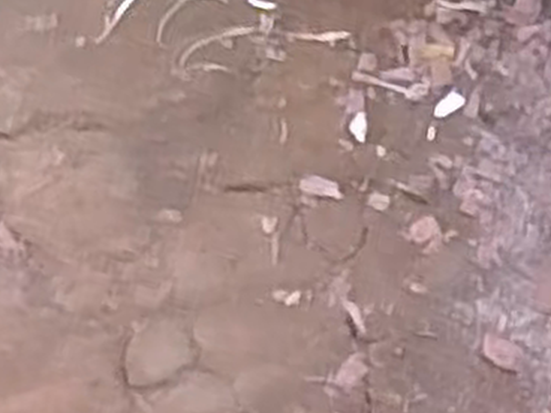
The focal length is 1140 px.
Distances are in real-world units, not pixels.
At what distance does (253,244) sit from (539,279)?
17.1 cm

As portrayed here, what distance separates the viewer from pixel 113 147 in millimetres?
730

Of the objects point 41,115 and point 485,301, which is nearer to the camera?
point 485,301

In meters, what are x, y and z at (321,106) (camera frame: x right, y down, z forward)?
(0.029, -0.063, 0.718)

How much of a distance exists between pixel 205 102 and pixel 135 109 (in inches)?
1.74

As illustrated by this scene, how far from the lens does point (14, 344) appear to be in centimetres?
69.7

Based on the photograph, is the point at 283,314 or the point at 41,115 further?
the point at 41,115

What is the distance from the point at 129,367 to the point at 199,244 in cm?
8.0

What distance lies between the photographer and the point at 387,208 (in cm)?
69.1

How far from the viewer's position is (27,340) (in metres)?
0.696

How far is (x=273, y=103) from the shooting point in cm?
72.3

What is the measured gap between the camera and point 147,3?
2.503 ft

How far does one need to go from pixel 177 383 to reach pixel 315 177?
145 millimetres

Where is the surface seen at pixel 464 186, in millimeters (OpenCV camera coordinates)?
(115, -12, 688)

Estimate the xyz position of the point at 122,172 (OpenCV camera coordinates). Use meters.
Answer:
(-0.093, -0.021, 0.722)

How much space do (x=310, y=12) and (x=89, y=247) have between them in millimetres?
203

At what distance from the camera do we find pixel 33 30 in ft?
2.529

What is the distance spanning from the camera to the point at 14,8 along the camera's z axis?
778mm

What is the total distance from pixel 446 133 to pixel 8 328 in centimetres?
28.3

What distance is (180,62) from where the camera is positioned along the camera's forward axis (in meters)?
0.744
